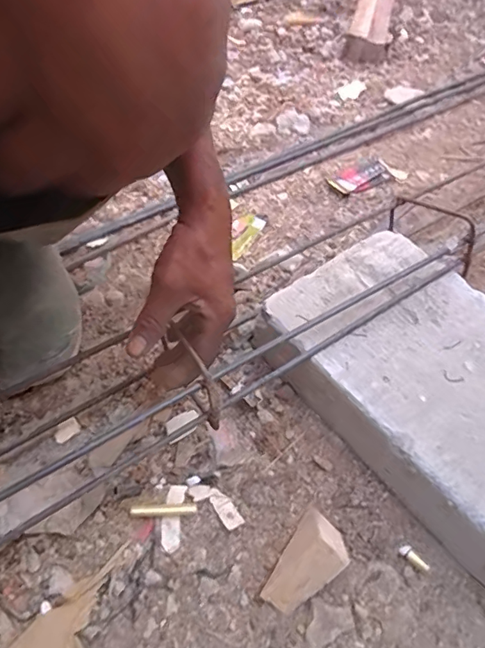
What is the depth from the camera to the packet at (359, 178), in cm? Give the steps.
Opposite edges: (333, 189), (385, 165)
True span across the line of sight ≈ 8.7 cm
Span in pixels = √((385 − 333)² + (189 − 165)²) = 57 px
Focal length ≈ 490 px
Depth = focal length × true span ÷ span in pixels = 490 × 8.7 ÷ 57 = 74.8 cm
